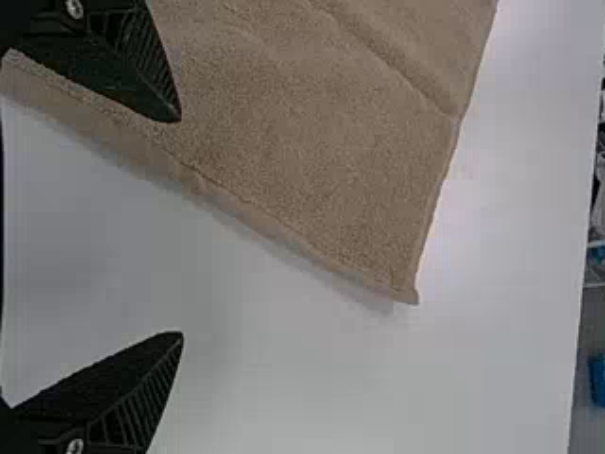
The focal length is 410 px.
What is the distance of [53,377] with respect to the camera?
0.202 meters

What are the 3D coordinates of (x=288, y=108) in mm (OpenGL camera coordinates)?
(-9, 84, -293)

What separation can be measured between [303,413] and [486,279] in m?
0.201

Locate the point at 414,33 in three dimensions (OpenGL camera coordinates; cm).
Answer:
(10.7, 18.4, -37.7)

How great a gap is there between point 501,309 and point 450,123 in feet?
0.576

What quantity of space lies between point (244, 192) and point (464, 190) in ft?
0.675

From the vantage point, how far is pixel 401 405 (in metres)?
0.279

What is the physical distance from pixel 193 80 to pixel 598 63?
603 mm

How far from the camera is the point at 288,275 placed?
0.870 feet

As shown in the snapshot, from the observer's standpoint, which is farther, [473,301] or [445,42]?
[445,42]

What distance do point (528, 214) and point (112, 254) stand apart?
1.221 feet

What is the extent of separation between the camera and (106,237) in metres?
0.225

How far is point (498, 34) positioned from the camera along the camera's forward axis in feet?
1.460

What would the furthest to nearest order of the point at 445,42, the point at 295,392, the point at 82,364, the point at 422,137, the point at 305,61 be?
the point at 445,42 → the point at 422,137 → the point at 305,61 → the point at 295,392 → the point at 82,364

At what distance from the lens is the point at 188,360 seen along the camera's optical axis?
22.8cm

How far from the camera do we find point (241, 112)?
27.5cm

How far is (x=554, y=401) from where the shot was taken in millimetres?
350

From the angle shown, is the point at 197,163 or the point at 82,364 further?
the point at 197,163

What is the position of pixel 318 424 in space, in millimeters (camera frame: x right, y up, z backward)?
(10, -121, -251)

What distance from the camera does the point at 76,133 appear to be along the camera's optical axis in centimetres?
23.0

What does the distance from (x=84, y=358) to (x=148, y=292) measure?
0.041 meters

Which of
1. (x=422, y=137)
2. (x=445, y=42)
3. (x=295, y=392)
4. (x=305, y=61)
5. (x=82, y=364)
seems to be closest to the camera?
(x=82, y=364)
